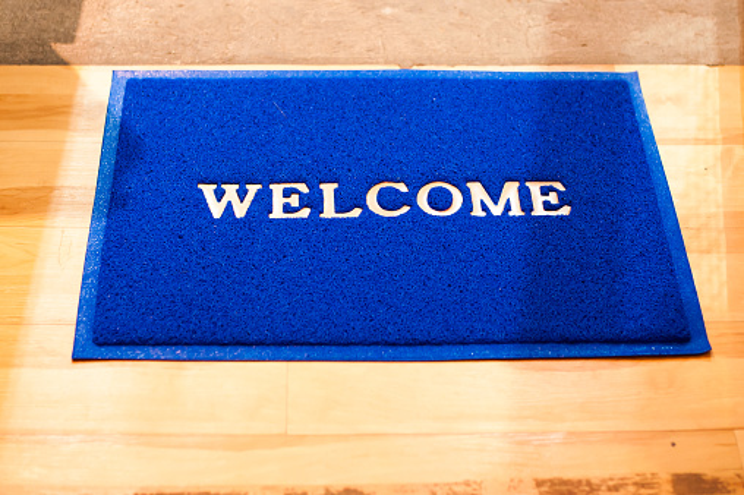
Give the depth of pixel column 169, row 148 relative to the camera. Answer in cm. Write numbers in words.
Ninety-three centimetres.
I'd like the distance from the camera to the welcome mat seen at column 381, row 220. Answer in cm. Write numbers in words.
Ninety centimetres.
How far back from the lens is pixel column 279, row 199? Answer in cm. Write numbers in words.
Ninety-one centimetres.
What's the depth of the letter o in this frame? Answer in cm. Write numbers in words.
Ninety-one centimetres.
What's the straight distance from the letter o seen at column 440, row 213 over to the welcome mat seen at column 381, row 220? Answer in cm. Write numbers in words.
Seven centimetres.
